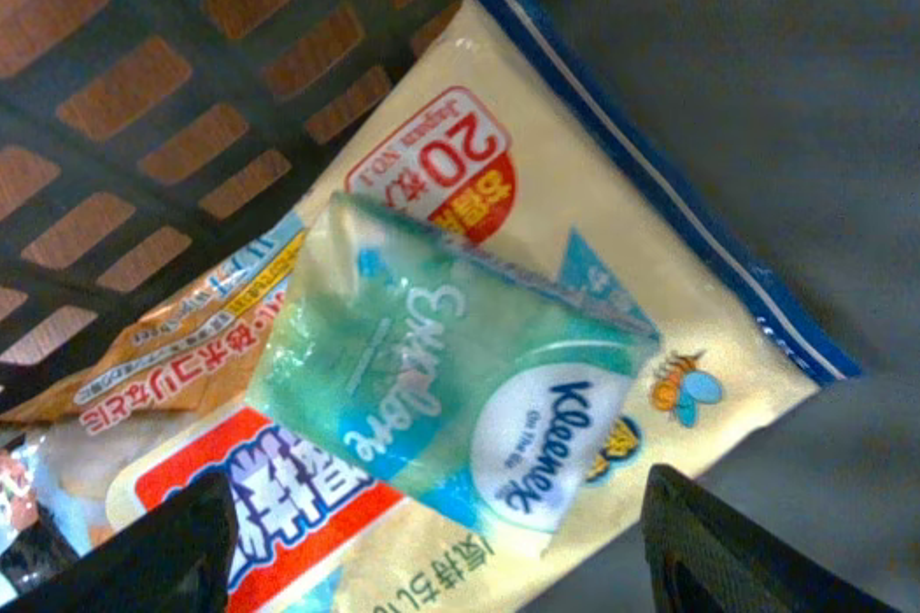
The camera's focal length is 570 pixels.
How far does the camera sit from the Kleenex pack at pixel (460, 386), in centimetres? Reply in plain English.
Measured from the camera, the Kleenex pack at pixel (460, 386) is 11.1 cm away.
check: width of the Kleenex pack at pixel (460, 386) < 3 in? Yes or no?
Yes.
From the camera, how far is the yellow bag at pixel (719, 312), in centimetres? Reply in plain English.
Along the camera's viewing axis, the yellow bag at pixel (719, 312) is 13.8 cm out.
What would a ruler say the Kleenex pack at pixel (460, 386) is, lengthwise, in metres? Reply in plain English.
In the real world, the longest dimension of the Kleenex pack at pixel (460, 386) is about 0.071 m.
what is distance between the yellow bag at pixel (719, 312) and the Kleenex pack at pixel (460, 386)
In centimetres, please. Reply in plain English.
From the yellow bag at pixel (719, 312) to the Kleenex pack at pixel (460, 386) it is 7.1 cm.
